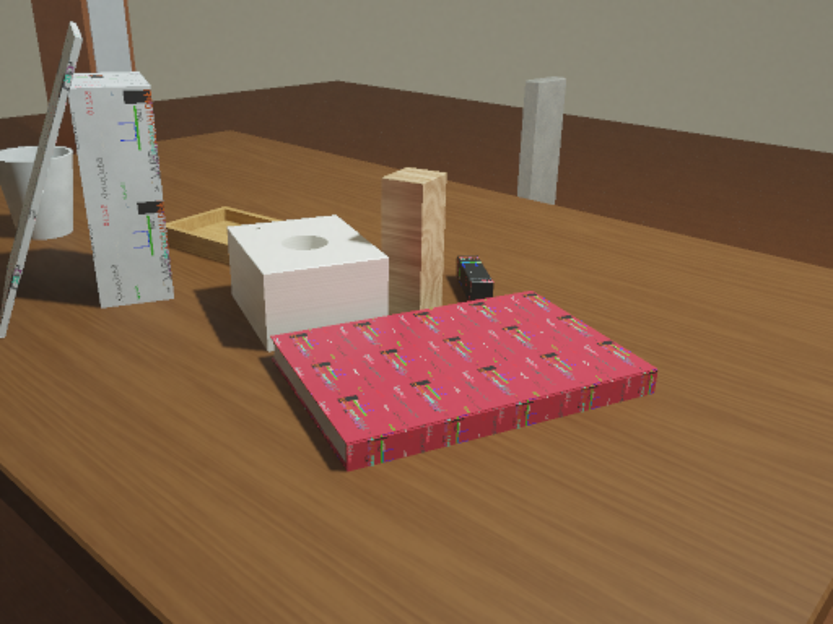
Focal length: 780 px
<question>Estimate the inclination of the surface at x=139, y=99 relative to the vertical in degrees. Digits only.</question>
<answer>0</answer>
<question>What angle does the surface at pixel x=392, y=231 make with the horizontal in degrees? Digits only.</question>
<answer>90</answer>
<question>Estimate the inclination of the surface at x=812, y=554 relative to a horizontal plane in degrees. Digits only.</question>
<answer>0</answer>
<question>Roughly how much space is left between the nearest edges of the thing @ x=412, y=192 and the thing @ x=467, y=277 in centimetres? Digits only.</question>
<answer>3</answer>
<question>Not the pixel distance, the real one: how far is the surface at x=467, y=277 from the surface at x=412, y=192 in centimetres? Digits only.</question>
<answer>12</answer>
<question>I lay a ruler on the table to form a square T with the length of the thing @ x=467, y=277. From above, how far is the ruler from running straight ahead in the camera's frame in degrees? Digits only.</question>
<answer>82</answer>
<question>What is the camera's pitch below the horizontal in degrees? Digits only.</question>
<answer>24</answer>
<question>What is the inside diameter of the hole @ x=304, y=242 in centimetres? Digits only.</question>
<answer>4</answer>
